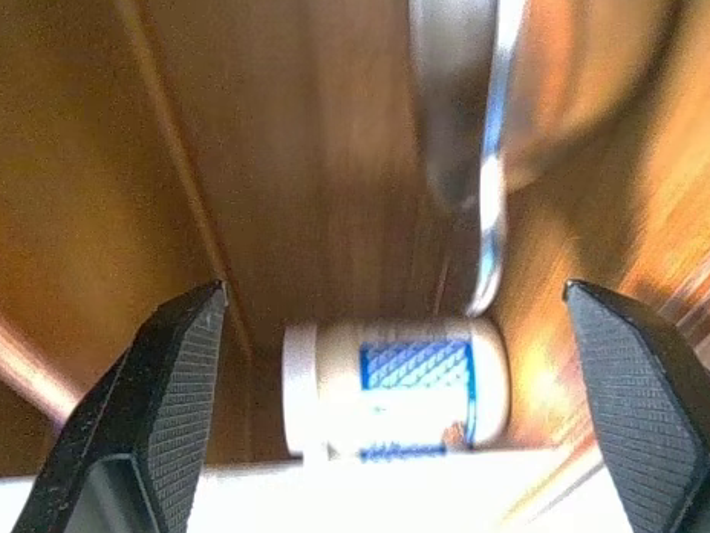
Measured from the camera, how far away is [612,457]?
0.097 meters

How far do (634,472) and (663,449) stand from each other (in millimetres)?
11

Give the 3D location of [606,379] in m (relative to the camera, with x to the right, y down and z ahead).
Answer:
(0.042, 0.019, 0.100)

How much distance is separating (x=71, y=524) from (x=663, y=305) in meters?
0.114

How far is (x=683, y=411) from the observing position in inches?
2.98

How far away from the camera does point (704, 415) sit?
75mm

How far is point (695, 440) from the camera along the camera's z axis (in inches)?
2.86

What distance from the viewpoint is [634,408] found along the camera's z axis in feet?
0.292

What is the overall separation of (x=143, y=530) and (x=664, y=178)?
113mm

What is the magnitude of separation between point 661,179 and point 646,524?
0.069m

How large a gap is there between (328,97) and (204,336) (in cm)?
17.6

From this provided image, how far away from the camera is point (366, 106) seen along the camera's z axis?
25.6 cm

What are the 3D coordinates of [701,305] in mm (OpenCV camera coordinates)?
(66, 7, 115)

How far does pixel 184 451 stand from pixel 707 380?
0.072m

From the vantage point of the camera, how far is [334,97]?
0.829ft

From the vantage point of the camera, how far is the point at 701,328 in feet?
0.377

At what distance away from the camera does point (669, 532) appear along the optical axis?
0.079m

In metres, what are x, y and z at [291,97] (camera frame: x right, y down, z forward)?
(-0.027, -0.071, 0.252)
